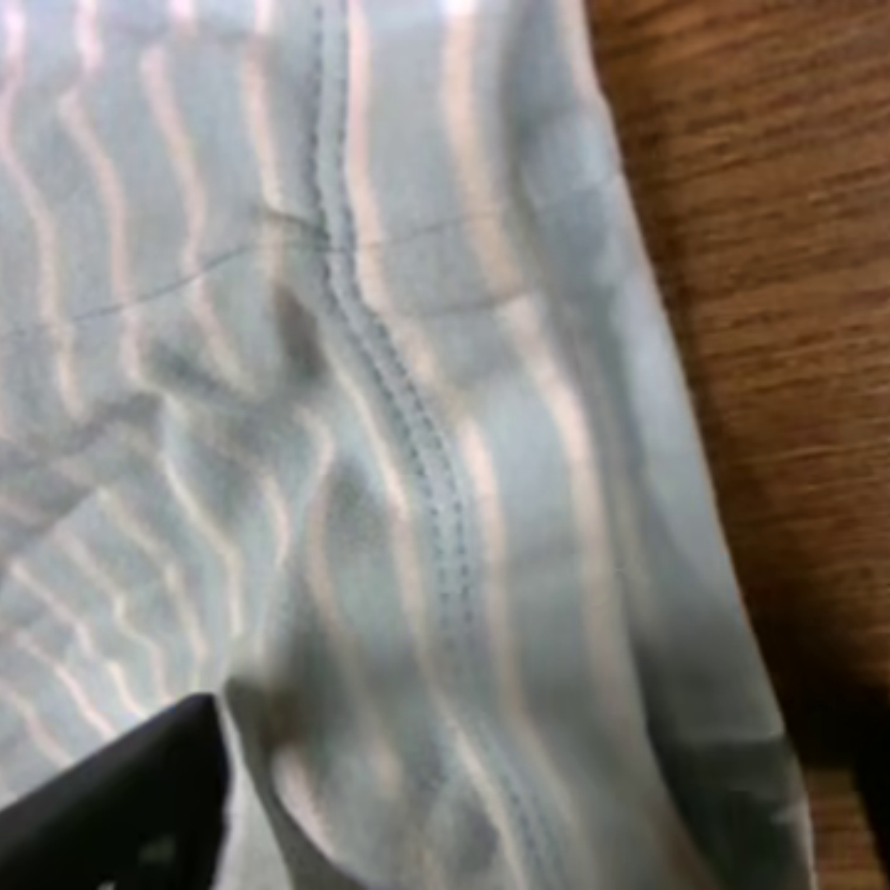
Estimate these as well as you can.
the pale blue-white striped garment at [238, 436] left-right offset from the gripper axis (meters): left 0.04
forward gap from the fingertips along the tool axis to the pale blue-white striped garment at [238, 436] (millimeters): 11
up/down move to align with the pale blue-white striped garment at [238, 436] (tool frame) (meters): up 0.03
